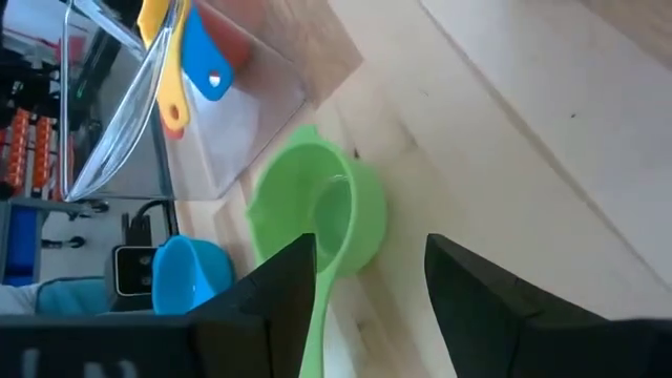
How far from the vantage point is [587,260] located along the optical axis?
12.2cm

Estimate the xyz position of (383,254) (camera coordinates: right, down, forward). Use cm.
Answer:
(2.2, 3.3, 17.7)

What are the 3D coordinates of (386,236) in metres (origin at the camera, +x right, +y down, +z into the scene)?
(0.024, 0.024, 0.177)

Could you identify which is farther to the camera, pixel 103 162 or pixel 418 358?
pixel 103 162

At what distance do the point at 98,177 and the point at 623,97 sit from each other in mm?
248

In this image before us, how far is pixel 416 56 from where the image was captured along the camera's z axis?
0.185 meters

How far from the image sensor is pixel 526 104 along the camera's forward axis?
14.5 centimetres

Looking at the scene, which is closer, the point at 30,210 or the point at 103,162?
the point at 103,162

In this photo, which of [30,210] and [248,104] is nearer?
[248,104]

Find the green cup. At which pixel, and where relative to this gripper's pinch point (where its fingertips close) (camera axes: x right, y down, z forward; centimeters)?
[319,214], offset (-2.3, -0.4, 9.9)

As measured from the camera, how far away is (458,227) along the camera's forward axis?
6.09 inches

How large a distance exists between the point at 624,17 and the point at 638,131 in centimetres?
4.6

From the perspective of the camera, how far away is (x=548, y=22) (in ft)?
0.476

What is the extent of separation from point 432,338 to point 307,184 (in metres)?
0.109

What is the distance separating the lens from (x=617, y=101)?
0.409 ft

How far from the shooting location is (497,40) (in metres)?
0.158

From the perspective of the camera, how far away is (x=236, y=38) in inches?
10.32

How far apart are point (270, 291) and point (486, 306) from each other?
4.4 cm
